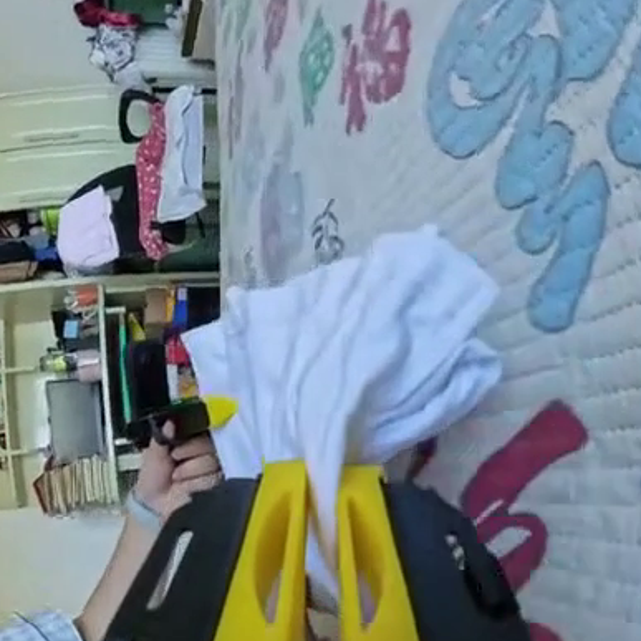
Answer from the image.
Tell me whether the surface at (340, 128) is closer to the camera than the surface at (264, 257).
Yes
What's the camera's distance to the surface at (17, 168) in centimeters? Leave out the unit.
226.0
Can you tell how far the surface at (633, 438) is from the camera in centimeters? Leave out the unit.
12.9
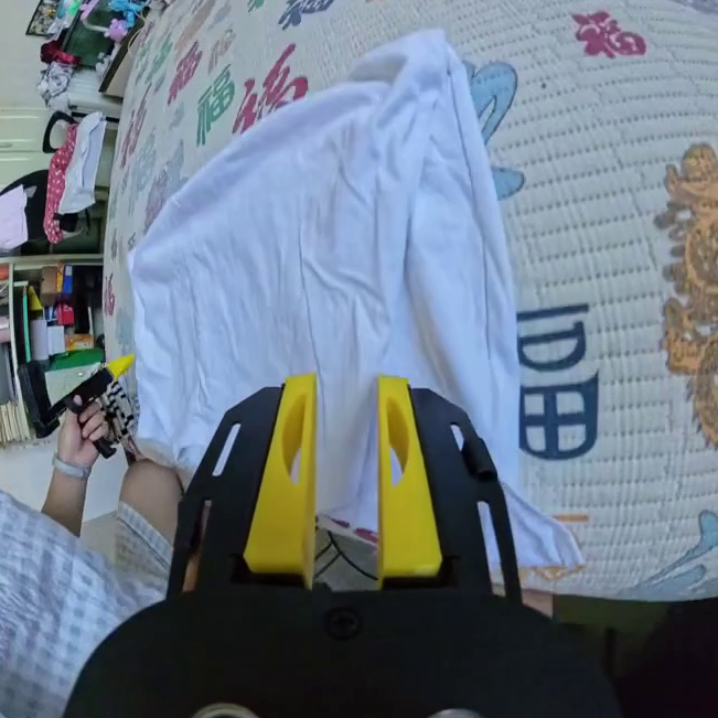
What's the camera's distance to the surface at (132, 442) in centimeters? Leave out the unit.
53.7
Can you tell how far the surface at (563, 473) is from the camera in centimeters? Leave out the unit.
13.7
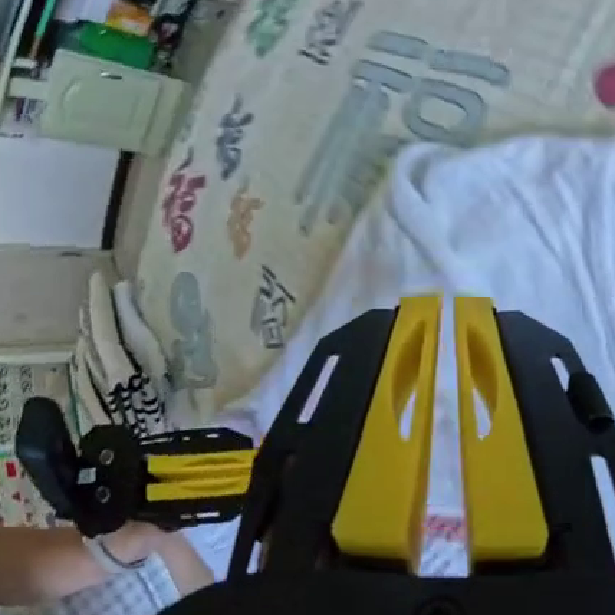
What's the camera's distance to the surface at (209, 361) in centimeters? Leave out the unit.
46.3
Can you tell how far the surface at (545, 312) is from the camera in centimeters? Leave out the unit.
17.3
